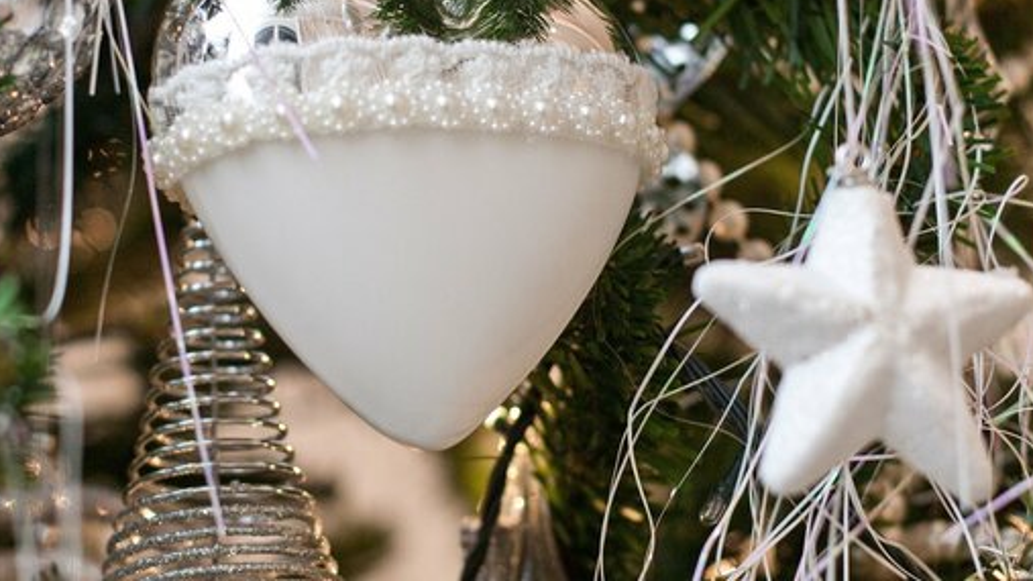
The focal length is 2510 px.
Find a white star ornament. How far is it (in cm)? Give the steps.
Location: (868, 345)
Endpoints: (758, 263), (991, 488)
Apparent size = √((991 - 758)² + (488 - 263)²) = 324 px
True size ≈ 4.6 cm
Distance from the camera = focal length × true size / apparent size = 2510 × 4.6 / 324 = 35.6 cm
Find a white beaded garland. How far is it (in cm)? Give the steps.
Location: (404, 96)
Endpoints: (151, 100), (653, 92)
Apparent size = √((653 - 151)² + (100 - 92)²) = 502 px
True size ≈ 8.0 cm
Distance from the camera = focal length × true size / apparent size = 2510 × 8.0 / 502 = 40.0 cm
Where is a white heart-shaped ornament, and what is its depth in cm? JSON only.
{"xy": [404, 162], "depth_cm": 39.9}
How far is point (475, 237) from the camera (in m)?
0.404
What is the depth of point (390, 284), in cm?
40.3
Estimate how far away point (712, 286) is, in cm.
35.4
